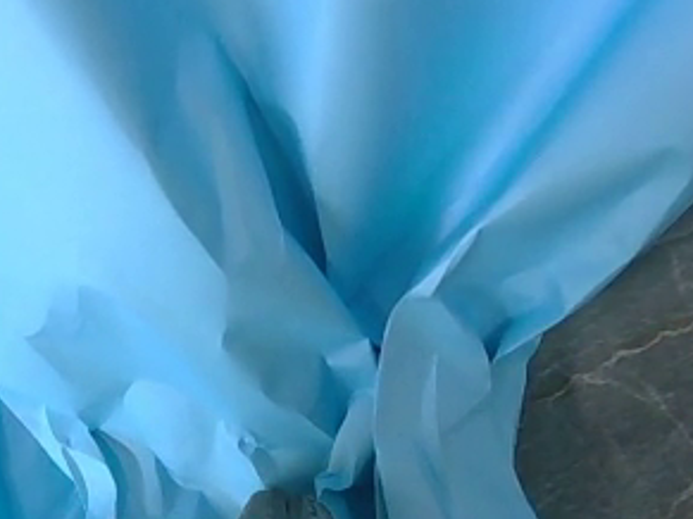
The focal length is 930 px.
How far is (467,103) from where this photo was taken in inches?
5.41

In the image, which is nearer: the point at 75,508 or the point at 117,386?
the point at 117,386

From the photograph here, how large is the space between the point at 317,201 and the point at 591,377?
0.051 metres

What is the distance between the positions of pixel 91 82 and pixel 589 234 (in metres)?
0.073

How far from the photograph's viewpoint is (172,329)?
0.134 metres

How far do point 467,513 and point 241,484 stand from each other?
0.035 m

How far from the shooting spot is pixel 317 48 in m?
0.134

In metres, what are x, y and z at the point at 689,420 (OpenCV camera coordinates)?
(0.051, 0.024, 0.139)

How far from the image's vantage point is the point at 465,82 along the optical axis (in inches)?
5.38

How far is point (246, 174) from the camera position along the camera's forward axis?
134 millimetres

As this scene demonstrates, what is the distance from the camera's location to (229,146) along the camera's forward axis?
135mm

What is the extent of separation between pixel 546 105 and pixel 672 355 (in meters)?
0.042

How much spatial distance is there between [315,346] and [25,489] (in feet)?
0.290

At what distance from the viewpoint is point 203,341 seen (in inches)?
5.19

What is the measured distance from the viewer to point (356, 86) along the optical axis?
134 millimetres

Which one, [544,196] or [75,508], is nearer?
[544,196]

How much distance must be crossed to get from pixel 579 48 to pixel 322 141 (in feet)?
0.123

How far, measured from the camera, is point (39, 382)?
0.481ft

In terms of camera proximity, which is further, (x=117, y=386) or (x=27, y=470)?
(x=27, y=470)

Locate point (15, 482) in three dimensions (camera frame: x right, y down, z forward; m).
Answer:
(-0.070, 0.047, 0.189)

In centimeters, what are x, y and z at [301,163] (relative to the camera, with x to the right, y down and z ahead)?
(-0.7, -1.4, 13.9)
